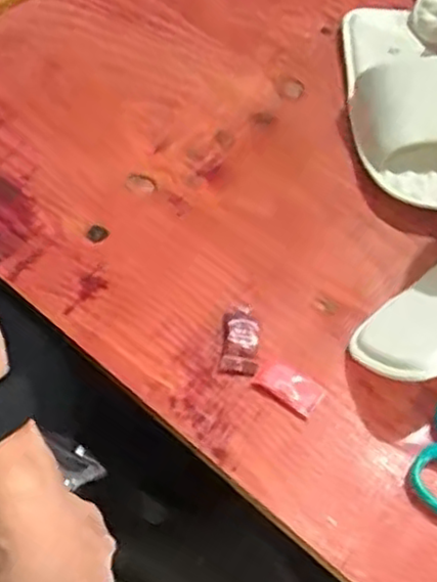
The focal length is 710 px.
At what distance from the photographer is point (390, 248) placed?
483 millimetres

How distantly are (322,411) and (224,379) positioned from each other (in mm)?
61

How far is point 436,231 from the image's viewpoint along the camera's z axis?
48.5 cm

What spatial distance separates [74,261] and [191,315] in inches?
3.49

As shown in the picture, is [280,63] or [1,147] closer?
[1,147]

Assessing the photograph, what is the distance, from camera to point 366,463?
392mm

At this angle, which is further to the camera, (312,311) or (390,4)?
(390,4)

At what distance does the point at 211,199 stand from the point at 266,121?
91 millimetres

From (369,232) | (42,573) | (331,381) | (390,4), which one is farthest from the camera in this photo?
(390,4)

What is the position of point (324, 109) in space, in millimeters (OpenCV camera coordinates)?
(83, -141, 561)

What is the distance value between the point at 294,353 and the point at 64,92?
0.289m

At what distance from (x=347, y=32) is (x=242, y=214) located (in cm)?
21.0

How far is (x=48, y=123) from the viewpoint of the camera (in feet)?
1.780

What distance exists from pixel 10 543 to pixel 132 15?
0.473m

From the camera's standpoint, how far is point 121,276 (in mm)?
466

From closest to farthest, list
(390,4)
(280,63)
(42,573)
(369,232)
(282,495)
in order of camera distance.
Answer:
(42,573)
(282,495)
(369,232)
(280,63)
(390,4)

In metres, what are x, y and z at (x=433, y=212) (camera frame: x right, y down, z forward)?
(0.147, -0.053, 0.482)

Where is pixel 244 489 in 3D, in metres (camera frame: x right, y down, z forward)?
(0.014, 0.110, 0.385)

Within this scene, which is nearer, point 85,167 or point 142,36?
point 85,167

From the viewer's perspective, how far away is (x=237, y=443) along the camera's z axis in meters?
0.397

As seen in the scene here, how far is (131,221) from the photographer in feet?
1.625

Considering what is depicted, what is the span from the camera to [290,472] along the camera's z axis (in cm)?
38.9

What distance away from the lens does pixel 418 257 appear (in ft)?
1.566
